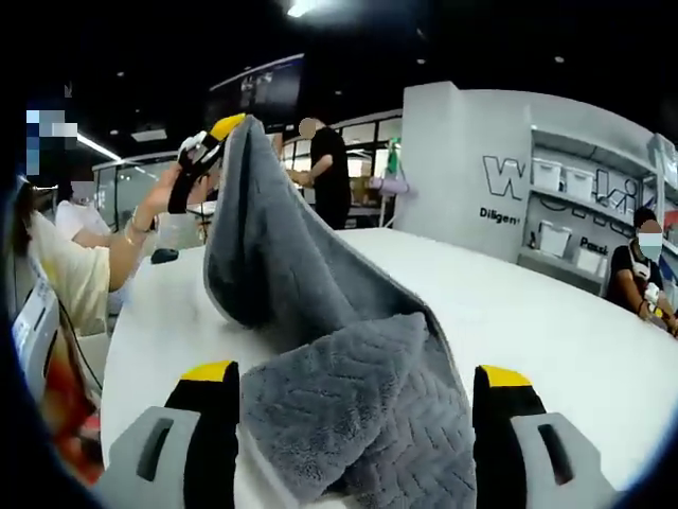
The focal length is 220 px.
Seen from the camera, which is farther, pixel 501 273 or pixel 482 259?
pixel 482 259

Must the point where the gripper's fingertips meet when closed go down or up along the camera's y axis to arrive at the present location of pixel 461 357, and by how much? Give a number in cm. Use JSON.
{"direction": "down", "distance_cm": 6.8}

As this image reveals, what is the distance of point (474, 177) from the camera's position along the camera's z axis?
7.266 ft

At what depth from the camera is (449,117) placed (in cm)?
214.8

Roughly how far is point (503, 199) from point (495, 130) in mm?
840

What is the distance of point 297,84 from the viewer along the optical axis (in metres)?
0.62

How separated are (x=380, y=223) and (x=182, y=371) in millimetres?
2692

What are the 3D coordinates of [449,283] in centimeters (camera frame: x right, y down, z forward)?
(24.2, 4.6, 51.4)

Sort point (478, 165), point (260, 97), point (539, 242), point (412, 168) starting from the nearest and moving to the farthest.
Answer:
point (260, 97)
point (539, 242)
point (478, 165)
point (412, 168)

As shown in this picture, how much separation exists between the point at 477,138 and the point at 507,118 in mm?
511

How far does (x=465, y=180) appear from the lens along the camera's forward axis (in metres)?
2.29

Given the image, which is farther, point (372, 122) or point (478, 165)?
point (372, 122)

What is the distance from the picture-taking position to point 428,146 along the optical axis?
244.4cm

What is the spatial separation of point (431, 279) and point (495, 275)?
27.1 centimetres

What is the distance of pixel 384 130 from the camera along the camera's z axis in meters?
3.59

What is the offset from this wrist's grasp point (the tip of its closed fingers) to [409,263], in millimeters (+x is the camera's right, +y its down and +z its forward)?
(159, -60, 513)

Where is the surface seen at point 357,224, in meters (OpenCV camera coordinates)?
(0.081, -0.504, 2.752)

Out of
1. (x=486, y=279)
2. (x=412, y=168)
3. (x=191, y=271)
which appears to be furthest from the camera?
(x=412, y=168)

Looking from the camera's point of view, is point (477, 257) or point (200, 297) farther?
point (477, 257)

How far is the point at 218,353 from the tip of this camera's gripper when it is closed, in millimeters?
204

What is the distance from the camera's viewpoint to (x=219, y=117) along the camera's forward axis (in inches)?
29.67

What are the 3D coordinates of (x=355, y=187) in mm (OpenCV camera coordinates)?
(60, -1047, 2897)

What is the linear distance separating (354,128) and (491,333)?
4757 mm

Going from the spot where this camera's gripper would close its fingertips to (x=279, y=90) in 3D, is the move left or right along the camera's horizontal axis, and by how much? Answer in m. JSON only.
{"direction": "left", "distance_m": 0.290}

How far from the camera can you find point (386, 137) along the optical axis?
3.60m

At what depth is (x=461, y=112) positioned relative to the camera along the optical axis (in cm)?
204.6

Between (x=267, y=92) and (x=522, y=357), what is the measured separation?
1.10 m
